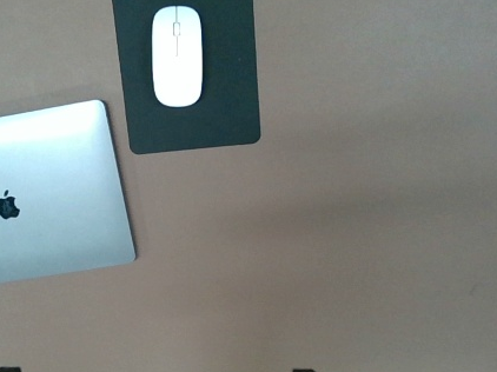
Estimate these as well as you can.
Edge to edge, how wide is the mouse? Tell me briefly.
Just about 5.8 centimeters.

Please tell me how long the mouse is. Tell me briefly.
Roughly 11.1 centimeters at its longest.

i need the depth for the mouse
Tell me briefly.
Roughly 52.4 centimeters.

